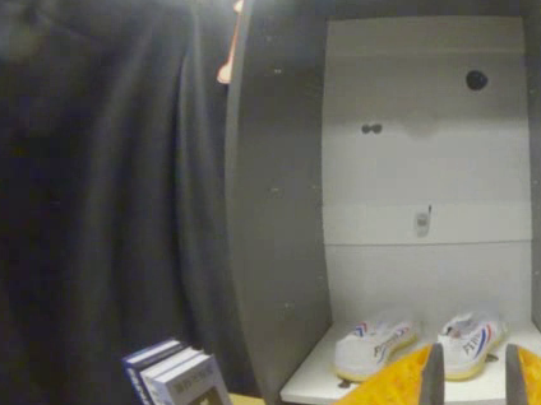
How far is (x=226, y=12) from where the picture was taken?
4.013ft

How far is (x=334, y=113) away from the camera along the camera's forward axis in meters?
0.702

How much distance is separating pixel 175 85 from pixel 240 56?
2.709 ft

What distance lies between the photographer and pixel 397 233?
0.661m

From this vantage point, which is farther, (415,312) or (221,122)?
(221,122)

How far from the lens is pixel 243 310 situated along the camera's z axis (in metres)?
0.450

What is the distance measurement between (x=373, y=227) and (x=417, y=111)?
235 millimetres

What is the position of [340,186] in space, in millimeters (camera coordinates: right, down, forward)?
(117, -30, 697)

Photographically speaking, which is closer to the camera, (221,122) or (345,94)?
(345,94)

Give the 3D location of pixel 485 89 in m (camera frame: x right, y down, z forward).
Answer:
(0.344, -0.221, 0.603)

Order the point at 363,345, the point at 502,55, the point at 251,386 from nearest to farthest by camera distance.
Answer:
the point at 363,345 → the point at 502,55 → the point at 251,386

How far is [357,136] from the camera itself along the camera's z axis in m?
0.687

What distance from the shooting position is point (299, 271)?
0.595 m

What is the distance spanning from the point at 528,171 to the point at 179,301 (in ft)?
3.130

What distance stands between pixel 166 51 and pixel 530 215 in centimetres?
109.9

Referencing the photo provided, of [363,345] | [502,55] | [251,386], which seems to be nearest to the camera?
[363,345]

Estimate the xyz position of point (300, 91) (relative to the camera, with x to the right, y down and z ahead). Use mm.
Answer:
(36, -187, 612)

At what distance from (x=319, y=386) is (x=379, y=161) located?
41.5 centimetres

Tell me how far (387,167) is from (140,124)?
71.2 centimetres

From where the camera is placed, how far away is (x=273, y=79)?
0.525 metres

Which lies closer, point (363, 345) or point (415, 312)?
point (363, 345)

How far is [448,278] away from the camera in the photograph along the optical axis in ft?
2.067

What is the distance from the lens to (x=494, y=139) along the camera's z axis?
599 millimetres
